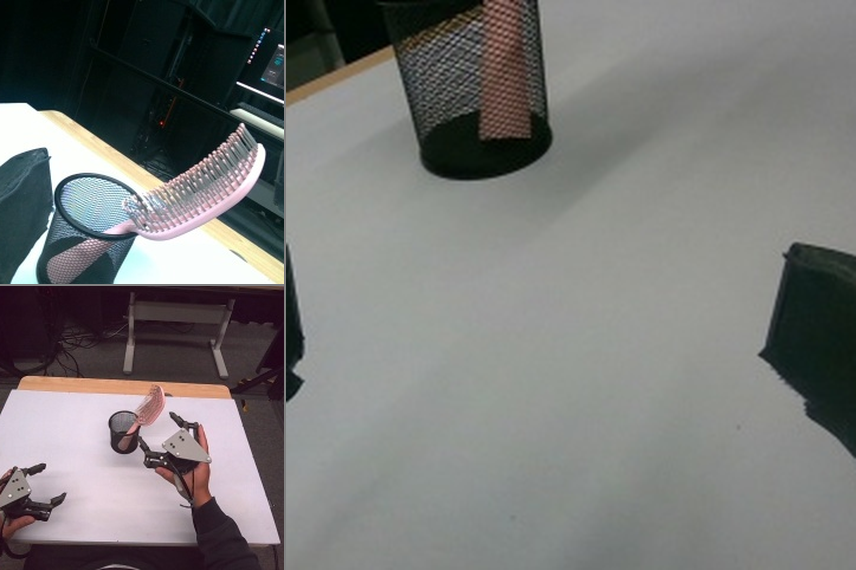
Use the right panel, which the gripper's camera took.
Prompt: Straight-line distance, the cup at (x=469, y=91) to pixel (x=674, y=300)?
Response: About 153 mm apart.

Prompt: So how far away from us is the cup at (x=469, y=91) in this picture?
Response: Maybe 266 mm.

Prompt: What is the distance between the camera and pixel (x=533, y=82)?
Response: Its depth is about 285 mm.

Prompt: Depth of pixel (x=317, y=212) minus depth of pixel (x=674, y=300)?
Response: by 70 mm

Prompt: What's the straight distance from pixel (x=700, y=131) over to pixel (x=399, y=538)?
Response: They're about 269 mm apart.

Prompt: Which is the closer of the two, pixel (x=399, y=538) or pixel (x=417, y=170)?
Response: Pixel (x=399, y=538) is in front.

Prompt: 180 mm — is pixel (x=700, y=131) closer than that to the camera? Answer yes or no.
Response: No.

